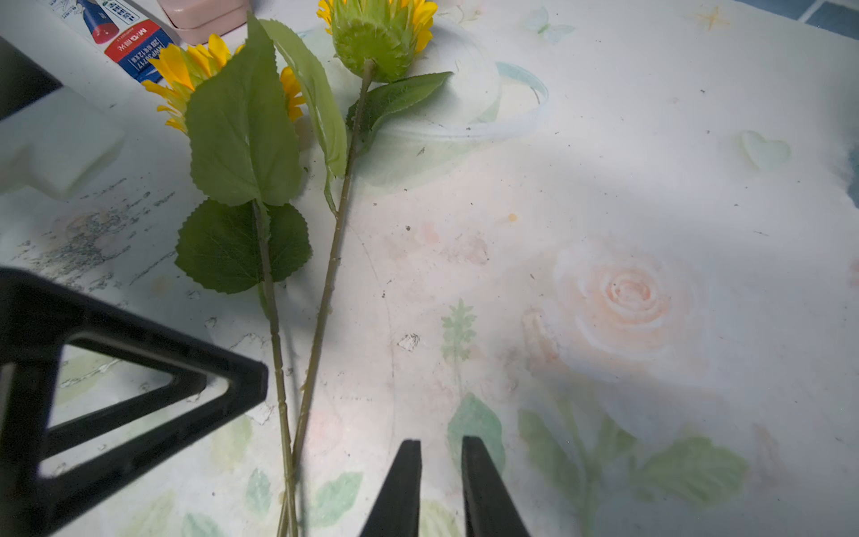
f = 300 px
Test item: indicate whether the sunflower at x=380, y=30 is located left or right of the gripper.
left
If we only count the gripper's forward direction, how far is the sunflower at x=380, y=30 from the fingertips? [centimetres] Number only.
19.3
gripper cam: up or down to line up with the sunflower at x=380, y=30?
up
